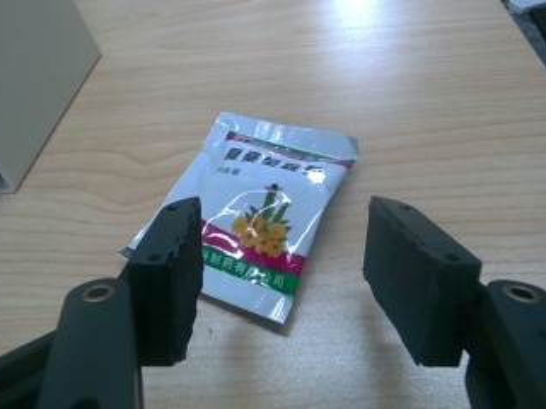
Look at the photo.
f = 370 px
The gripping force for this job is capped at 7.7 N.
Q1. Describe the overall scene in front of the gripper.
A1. A shiny, pale packet printed with Chinese characters and a plant picture lies on a light wood-grain surface. Two dark gripper fingers reach in from the bottom of the view, one on each side. Part of a plain grey object shows at the upper left.

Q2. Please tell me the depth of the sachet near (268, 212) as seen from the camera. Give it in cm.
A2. 14.0 centimetres

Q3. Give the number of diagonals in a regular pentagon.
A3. A regular pentagon has five diagonals.

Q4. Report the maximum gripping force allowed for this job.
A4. The gripping force must not exceed 7.7 N.

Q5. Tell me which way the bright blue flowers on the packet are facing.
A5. The flowers printed on the packet are yellow-orange, not bright blue.

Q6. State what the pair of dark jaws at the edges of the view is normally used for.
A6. Gripping and picking up objects

